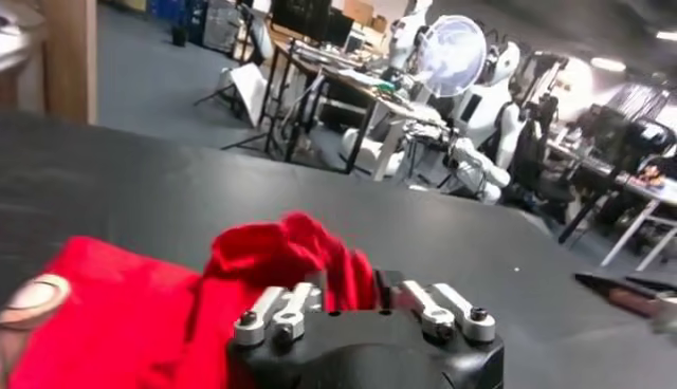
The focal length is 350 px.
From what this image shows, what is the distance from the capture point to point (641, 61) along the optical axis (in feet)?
16.158

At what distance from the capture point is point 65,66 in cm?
88.1

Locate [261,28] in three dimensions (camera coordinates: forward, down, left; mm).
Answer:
(3236, -1568, 721)

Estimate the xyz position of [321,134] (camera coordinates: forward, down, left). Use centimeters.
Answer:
(355.4, -62.2, 18.2)

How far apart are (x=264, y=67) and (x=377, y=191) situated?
3858 mm

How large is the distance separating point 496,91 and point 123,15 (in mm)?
5992

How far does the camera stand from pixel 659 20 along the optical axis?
4672mm

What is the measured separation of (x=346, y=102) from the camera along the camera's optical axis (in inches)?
155.82

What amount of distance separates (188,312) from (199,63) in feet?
15.954

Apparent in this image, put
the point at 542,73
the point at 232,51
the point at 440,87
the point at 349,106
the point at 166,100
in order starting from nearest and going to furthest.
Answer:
the point at 440,87 < the point at 542,73 < the point at 166,100 < the point at 349,106 < the point at 232,51

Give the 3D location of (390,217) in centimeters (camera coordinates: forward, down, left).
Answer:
(59.2, 3.6, -8.8)

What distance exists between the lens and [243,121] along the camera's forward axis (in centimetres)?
317.3

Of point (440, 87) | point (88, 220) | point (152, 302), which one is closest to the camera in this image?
point (152, 302)

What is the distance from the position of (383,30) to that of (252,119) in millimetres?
4043

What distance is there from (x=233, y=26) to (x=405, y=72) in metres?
3.773

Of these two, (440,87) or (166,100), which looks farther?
(166,100)

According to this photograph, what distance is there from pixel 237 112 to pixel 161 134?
99.5 centimetres

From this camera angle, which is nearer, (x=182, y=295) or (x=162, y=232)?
(x=182, y=295)

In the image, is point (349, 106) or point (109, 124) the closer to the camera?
point (109, 124)

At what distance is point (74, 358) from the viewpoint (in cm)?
22.0

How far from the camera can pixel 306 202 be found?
535 mm

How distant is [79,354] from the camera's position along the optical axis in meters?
0.222

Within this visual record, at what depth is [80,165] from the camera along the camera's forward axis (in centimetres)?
42.3
